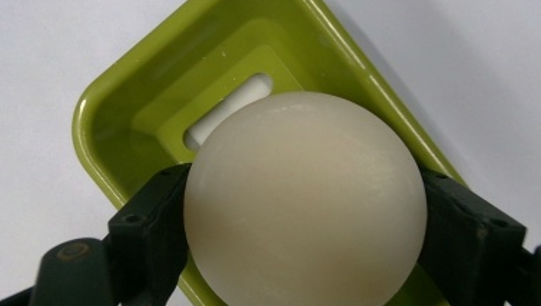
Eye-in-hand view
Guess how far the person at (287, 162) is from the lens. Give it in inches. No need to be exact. This photo doesn't show any person.
At what distance from the camera does point (60, 85) appear, in inches? No need to be exact. about 5 inches
